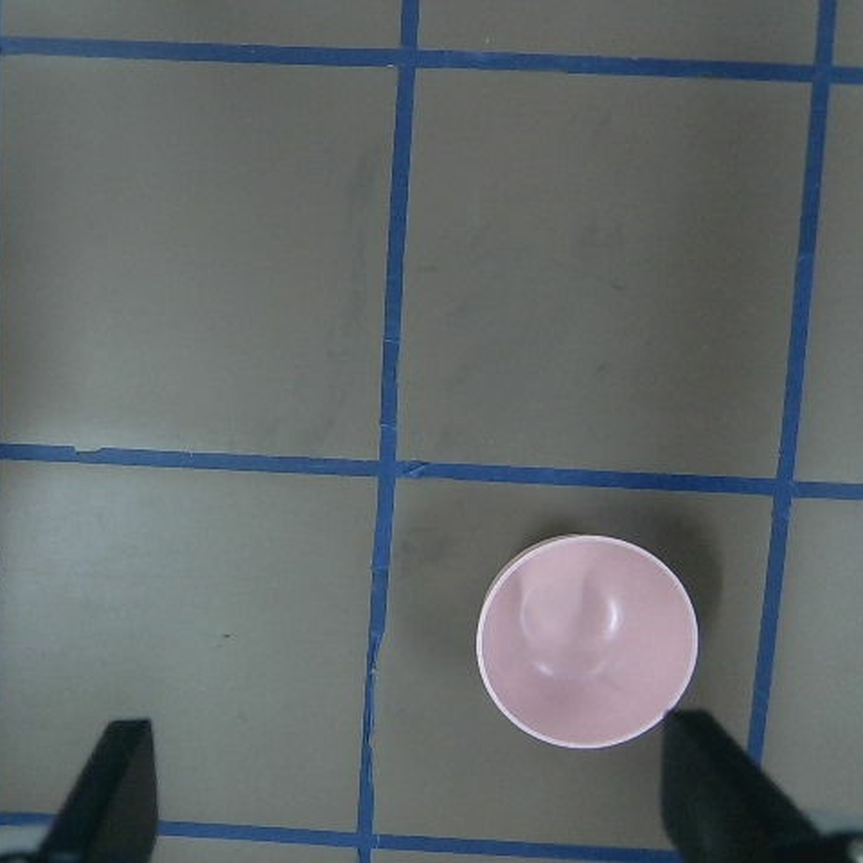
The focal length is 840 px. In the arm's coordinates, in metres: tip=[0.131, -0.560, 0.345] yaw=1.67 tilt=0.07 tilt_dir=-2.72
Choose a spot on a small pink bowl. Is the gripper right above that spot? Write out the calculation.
Small pink bowl: pixel (587, 628)
Going straight down, the gripper lands at: (379, 506)
Error right in the picture ≈ 0.125 m
Error up in the picture ≈ -0.078 m
Picture right, in the arm's axes = (cos(yaw), sin(yaw)) = (cos(1.67), sin(1.67)) = (-0.099, 0.995)
Picture up, in the arm's axes = (-sin(yaw), cos(yaw)) = (-0.995, -0.099)
Move = error right × picture right + error up × picture up = 0.125 × (-0.099, 0.995) + (-0.078) × (-0.995, -0.099) = (0.065, 0.132) m
Goal = tip + move = (0.131, -0.560) + (0.065, 0.132) = (0.196, -0.428) m
Distance to move = √(0.065² + 0.132²) = 0.147 m
Lined up (within 0.02 m)? 0.147 ≥ 0.02, so no
